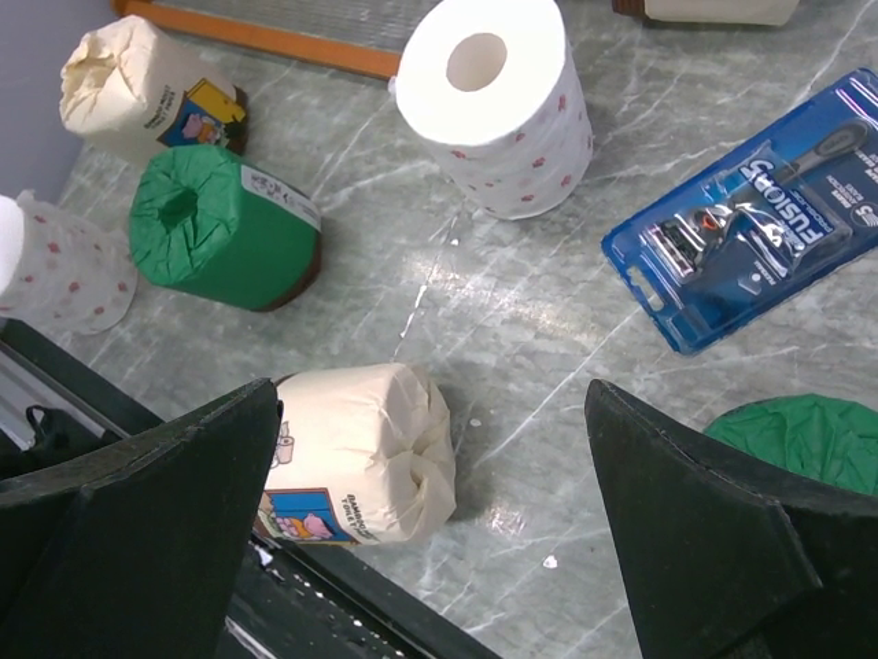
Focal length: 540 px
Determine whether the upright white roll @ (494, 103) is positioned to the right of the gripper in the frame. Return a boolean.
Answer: true
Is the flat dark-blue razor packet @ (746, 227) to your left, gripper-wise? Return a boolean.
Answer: false
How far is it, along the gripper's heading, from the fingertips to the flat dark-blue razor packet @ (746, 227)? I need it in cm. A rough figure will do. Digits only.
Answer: 19
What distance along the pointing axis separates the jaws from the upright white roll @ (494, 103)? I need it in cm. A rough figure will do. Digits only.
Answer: 22
